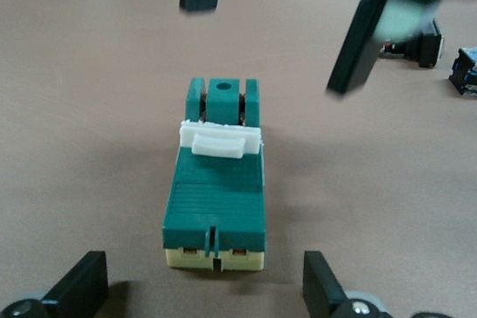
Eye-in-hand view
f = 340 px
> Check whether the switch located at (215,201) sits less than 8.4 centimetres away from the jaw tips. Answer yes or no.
Yes.
